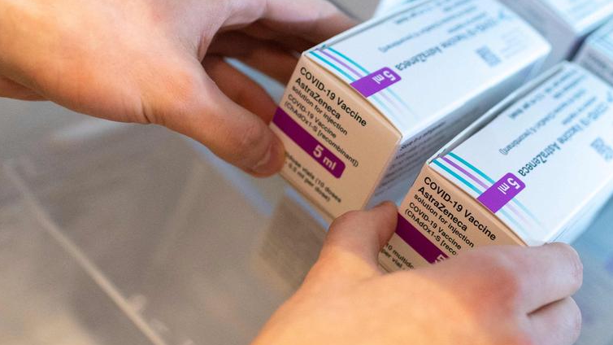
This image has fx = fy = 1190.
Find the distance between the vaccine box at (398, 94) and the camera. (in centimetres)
Close to 43.9 centimetres.

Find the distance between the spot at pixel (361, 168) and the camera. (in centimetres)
Close to 44.7 centimetres.

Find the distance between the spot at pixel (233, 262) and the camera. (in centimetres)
Close to 55.4 centimetres.

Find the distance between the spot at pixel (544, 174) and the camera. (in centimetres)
Close to 44.1 centimetres.

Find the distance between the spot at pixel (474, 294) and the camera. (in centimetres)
Close to 39.1 centimetres.

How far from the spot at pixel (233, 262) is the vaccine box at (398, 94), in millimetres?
About 152 millimetres.

